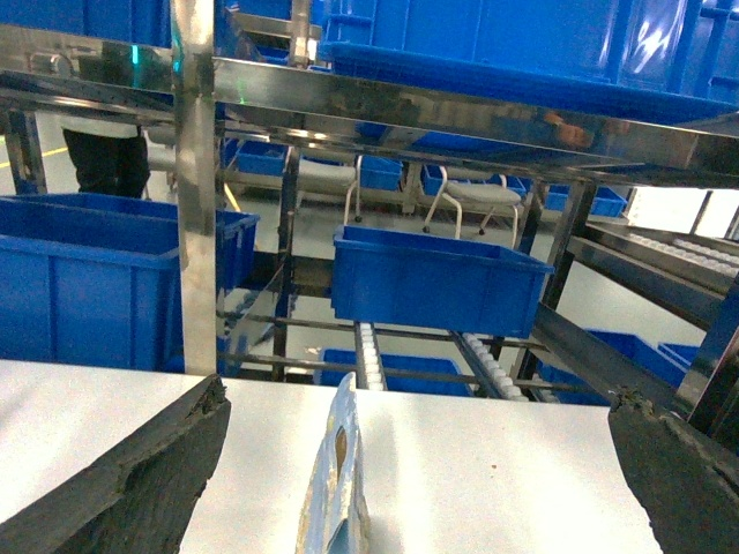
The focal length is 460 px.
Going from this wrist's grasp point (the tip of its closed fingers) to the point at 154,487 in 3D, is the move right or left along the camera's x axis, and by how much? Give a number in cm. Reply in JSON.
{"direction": "left", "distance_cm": 4.5}

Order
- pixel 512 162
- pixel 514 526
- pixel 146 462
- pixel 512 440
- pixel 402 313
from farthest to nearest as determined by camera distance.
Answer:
pixel 402 313 > pixel 512 162 > pixel 512 440 > pixel 514 526 > pixel 146 462

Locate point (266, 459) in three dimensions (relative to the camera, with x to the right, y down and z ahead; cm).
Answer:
(-11.0, 17.0, 45.8)

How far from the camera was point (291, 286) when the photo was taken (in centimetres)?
124.9

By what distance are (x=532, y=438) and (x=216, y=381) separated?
51.1 centimetres

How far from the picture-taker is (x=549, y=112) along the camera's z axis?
1.418 feet

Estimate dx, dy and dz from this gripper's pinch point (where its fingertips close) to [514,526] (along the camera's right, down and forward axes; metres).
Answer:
(0.116, 0.194, 0.319)

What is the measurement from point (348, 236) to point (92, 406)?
747 millimetres

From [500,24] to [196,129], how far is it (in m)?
0.30

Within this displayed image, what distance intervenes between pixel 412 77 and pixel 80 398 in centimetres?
47.7

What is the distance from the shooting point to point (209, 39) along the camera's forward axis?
404 mm

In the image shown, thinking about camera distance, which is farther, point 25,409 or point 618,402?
point 25,409

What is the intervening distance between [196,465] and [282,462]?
399 mm

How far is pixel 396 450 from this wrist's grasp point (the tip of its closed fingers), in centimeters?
41.5

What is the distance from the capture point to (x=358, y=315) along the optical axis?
3.244 feet

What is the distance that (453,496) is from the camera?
0.44 metres

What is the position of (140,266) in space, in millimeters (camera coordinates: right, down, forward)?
(-291, -27, 569)

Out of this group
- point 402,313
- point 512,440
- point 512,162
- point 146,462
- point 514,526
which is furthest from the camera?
point 402,313

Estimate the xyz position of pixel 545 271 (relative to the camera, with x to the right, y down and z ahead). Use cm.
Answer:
(35.7, -3.5, 98.3)

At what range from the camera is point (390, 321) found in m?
1.00

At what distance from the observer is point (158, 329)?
23.96 inches

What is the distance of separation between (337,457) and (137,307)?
40.5 centimetres

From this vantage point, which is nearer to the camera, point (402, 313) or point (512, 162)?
point (512, 162)

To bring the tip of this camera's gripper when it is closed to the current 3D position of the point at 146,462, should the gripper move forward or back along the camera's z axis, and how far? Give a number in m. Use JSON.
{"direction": "back", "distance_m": 0.029}

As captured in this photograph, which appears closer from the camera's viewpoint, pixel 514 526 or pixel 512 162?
pixel 514 526

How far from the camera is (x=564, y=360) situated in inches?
38.43

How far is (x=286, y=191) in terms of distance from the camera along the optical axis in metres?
1.16
